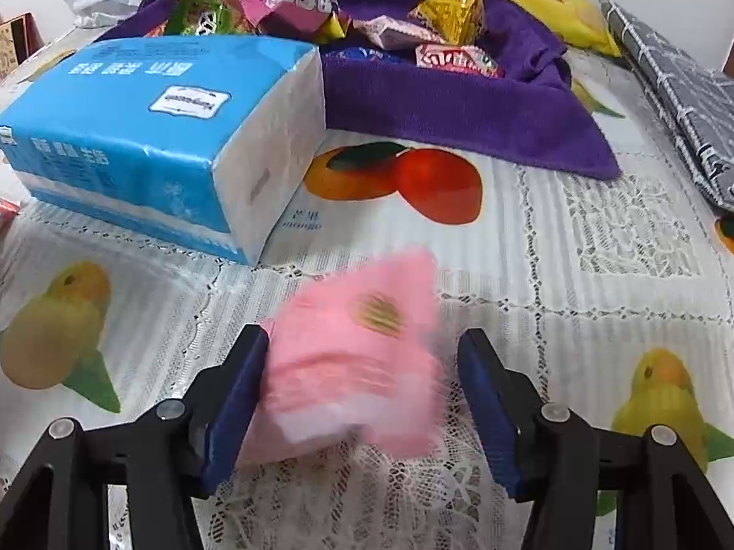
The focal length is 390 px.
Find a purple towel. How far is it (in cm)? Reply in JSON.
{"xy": [459, 103], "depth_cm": 18.5}
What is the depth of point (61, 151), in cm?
11.7
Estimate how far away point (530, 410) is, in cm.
7.3
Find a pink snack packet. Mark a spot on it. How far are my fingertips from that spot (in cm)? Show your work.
Where the fingertips would meet: pixel (369, 343), depth ≈ 12.9 cm
Pink snack packet: pixel (358, 350), depth ≈ 9.8 cm
Forward = object depth − fingertip depth = 9.8 − 12.9 = -3.1 cm
Right of the fingertips ≈ -0.3 cm
Down from the fingertips ≈ -0.7 cm
Total distance = √(forward² + right² + down²) = √((-3.1)² + (-0.3)² + (-0.7)²) = 3.2 cm
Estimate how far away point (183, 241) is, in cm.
14.2
